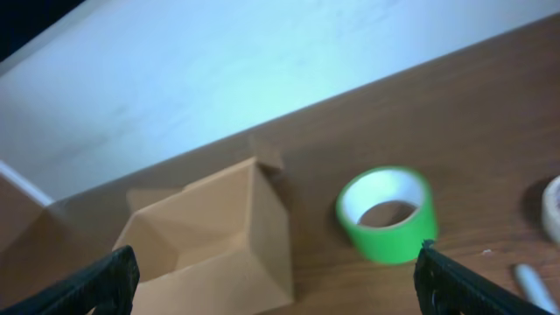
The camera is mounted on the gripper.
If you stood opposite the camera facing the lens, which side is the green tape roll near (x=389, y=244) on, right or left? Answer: left
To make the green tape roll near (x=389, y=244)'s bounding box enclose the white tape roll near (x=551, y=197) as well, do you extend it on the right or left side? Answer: right
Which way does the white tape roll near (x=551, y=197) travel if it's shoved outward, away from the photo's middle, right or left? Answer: right
